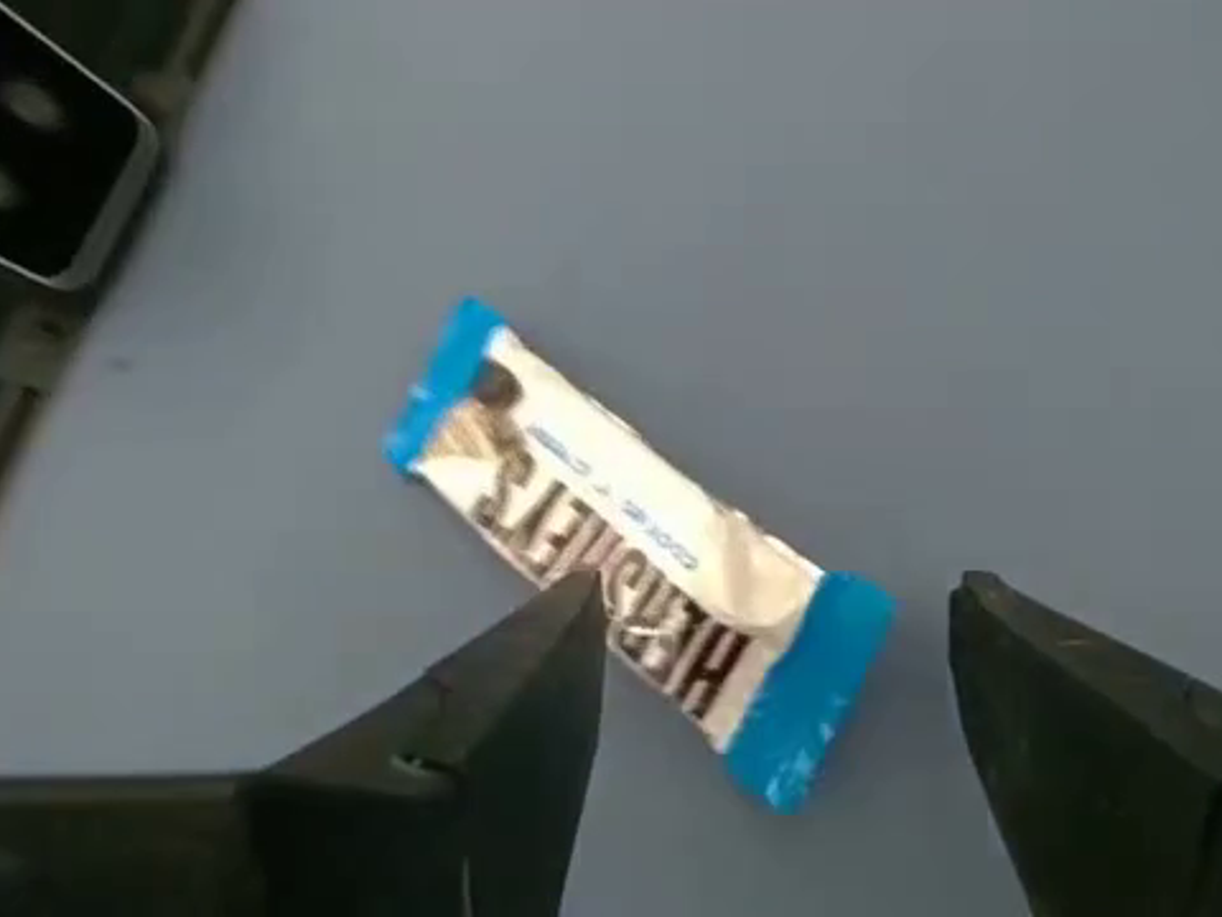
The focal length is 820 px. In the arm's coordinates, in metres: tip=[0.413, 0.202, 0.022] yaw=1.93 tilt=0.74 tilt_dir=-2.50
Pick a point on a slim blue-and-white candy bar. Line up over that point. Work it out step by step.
Slim blue-and-white candy bar: pixel (627, 551)
Spot straight below the gripper: (790, 606)
Offset right in the picture: about -0.024 m
Offset up in the picture: about 0.009 m
Picture right, in the arm's axes = (cos(yaw), sin(yaw)) = (cos(1.93), sin(1.93)) = (-0.352, 0.936)
Picture up, in the arm's axes = (-sin(yaw), cos(yaw)) = (-0.936, -0.352)
Move = offset right * picture right + offset up * picture up = -0.024 * (-0.352, 0.936) + 0.009 * (-0.936, -0.352) = (0.000, -0.026) m
New position = tip + move = (0.413, 0.202) + (0.000, -0.026) = (0.413, 0.176) m
Length of the move = sqrt(0.000^2 + (-0.026)^2) = 0.026 m
Lined up before moving (within 0.02 m)? 0.026 >= 0.02, so no
